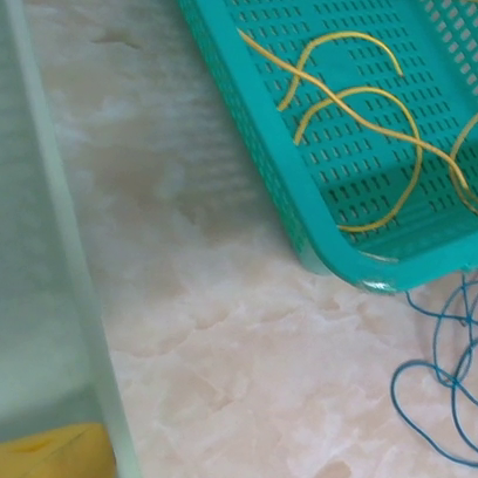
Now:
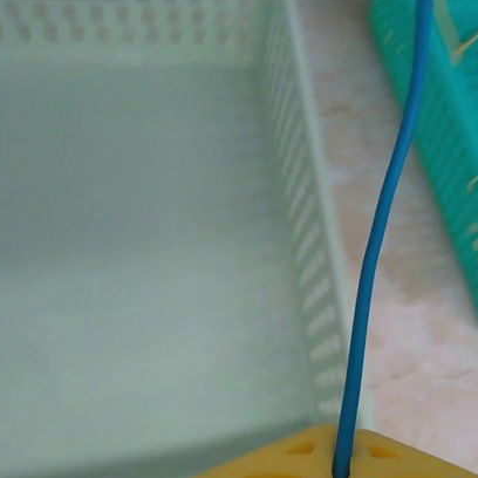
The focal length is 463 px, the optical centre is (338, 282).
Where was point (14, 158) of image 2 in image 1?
out of view
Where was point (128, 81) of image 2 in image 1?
out of view
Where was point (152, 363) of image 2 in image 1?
out of view
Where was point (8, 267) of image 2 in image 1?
out of view
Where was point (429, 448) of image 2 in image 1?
[247, 399]
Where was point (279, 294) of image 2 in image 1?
[44, 248]
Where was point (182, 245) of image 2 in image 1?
out of view
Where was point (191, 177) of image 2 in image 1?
out of view
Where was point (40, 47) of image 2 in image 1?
out of view
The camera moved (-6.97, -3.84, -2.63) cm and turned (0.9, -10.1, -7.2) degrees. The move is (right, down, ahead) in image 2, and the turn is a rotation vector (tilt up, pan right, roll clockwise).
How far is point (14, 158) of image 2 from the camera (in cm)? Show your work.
In image 1: out of view, so can't triangulate
Depth by eye: about 27.6 cm
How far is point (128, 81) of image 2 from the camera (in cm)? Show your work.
In image 1: out of view, so can't triangulate
Depth by eye: about 30.6 cm
